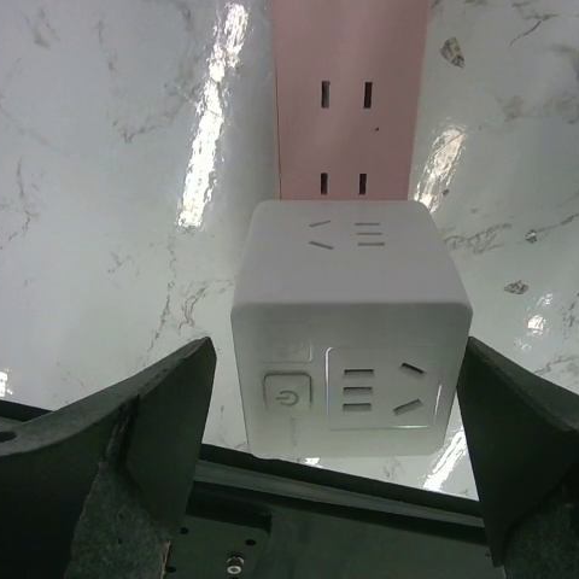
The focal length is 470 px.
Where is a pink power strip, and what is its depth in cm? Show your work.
Pixel: (349, 98)
Opposite edges: (276, 100), (417, 100)
Size in the image = 417 - 276 = 141 px
Actual size ≈ 4.2 cm
Depth = focal length * actual size / size in the image = 470 * 4.2 / 141 = 14.0 cm
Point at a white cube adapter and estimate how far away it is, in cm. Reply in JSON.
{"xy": [349, 326], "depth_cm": 11.3}
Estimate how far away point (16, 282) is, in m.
0.205
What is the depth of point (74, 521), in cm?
7.3
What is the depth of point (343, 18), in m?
0.126
